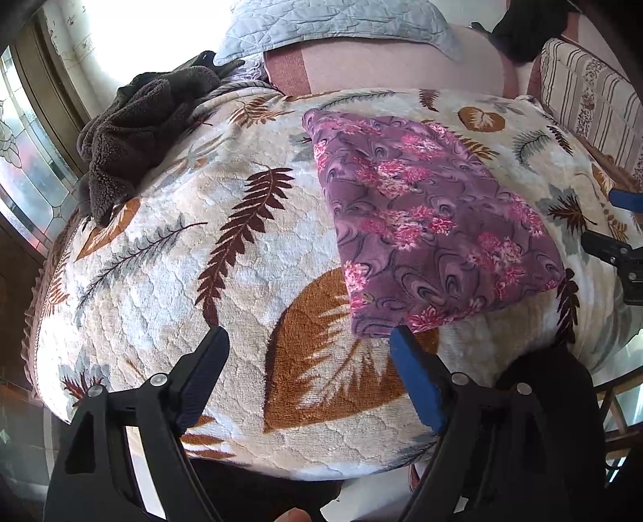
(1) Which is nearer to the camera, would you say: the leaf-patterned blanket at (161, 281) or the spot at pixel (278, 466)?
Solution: spot at pixel (278, 466)
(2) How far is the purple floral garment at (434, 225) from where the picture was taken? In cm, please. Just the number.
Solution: 17.7
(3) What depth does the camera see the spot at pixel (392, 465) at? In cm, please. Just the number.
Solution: 14.6
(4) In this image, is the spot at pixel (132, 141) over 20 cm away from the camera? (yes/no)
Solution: Yes
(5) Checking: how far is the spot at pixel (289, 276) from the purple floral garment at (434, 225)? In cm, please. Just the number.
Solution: 13.0
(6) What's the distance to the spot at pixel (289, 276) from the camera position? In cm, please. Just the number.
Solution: 21.7
